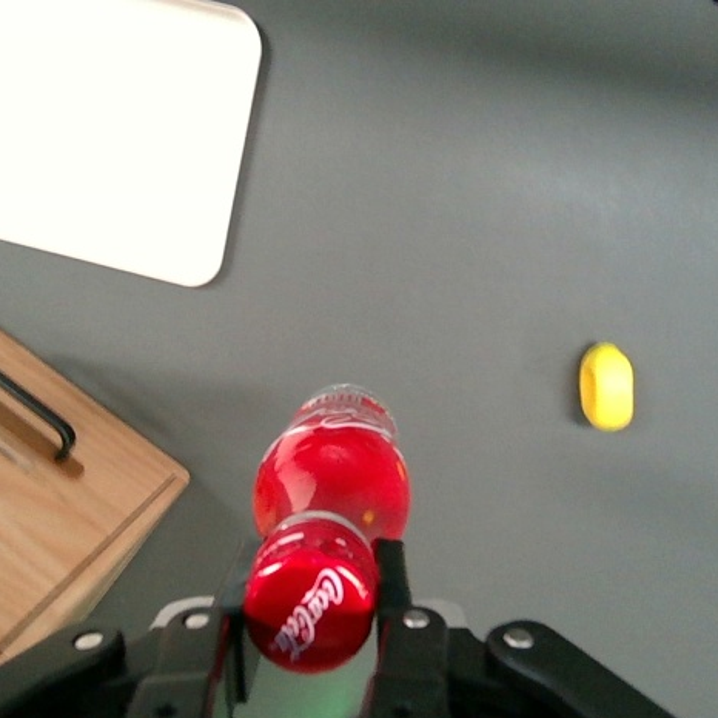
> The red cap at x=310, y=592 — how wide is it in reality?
I'd estimate 2.6 centimetres.
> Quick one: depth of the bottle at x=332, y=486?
Roughly 17.2 centimetres from the viewpoint.
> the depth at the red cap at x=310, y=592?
Looks like 12.0 centimetres.
